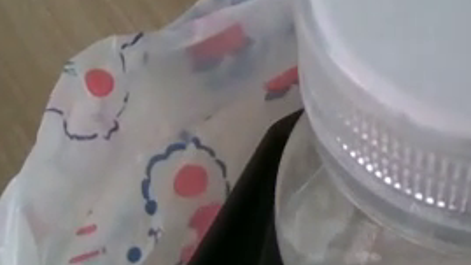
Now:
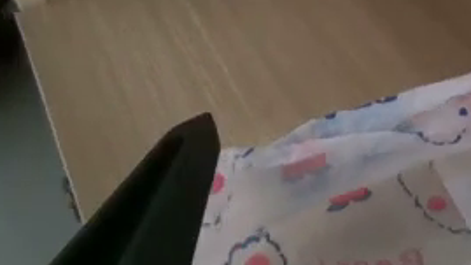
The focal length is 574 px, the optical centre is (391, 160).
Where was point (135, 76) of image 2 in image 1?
out of view
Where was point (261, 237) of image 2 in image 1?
[188, 143]
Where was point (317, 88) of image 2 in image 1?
out of view
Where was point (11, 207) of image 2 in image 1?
out of view
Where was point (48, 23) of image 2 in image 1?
out of view
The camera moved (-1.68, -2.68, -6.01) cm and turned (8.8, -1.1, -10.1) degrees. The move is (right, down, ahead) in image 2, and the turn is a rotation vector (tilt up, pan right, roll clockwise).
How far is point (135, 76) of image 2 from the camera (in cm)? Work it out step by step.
Same point in image 1: out of view, so can't triangulate
Depth: about 44.1 cm
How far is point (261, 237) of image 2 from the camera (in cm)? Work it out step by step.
Same point in image 1: (188, 143)
Lens distortion: small
With the camera's turn undone = (188, 143) rotated by (-8.8, 1.1, 10.1) degrees = (198, 196)
Shift in x = 198 - 261 = -63 px
Pixels from centre = 198 - 391 = -193 px
Depth = (focal length * move right - pixels from centre * move ahead) / shift = (574 * (-1.68) - (-193) * (-6.01)) / (-63) = (-964.32 - 1159.93) / (-63) = -2124.25 / (-63) = 33.7 cm
